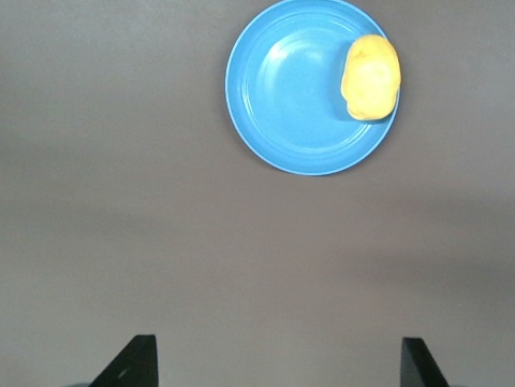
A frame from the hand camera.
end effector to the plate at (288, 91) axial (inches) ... 13.8
